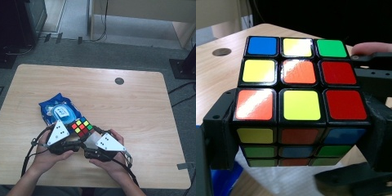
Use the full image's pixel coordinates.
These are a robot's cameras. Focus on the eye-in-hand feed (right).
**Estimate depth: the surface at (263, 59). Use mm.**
84

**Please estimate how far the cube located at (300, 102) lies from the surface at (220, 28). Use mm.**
1969

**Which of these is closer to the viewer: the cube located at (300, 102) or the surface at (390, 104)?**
cube located at (300, 102)

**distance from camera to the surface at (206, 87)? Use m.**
0.324

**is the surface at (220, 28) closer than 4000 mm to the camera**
yep

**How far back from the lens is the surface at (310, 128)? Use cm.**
6.6

